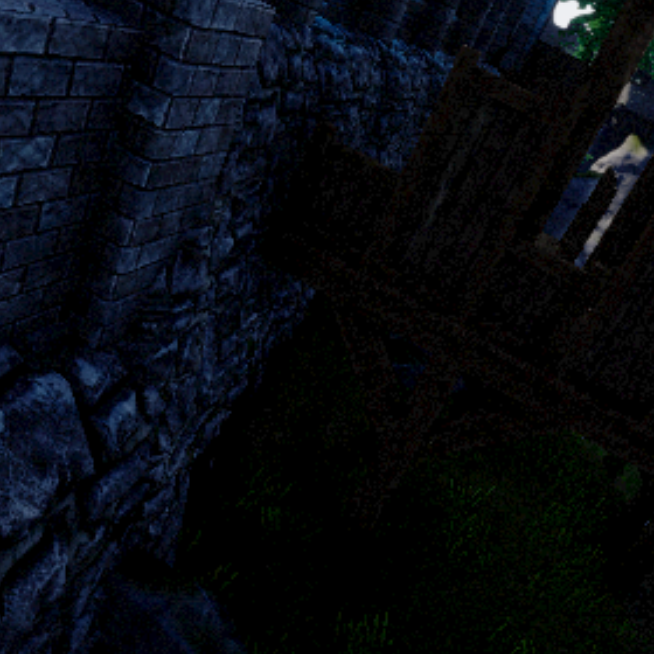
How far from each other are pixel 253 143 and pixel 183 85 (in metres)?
2.21

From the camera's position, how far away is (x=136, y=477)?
5.24 metres

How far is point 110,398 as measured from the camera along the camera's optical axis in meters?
4.97

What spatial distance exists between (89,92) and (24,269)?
101cm

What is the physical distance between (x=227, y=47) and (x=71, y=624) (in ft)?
12.8

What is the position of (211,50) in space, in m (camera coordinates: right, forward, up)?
(-0.65, 4.37, 1.53)

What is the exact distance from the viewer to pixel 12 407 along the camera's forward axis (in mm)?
4096

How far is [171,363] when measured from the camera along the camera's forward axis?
18.0 feet

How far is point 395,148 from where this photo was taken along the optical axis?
12.2m

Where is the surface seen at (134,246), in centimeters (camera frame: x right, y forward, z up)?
(-118, 466, 47)

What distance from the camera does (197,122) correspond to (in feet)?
15.2

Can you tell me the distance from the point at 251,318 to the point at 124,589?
327cm

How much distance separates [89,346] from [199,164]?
4.51ft

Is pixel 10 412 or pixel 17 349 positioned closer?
pixel 10 412

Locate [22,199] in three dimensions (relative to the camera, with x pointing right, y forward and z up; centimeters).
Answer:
(-154, 389, 62)

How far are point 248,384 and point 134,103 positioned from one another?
4746mm

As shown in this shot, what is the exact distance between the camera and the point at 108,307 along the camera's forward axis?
479 centimetres

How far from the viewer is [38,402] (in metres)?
4.26

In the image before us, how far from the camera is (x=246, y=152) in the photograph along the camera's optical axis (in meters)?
6.49
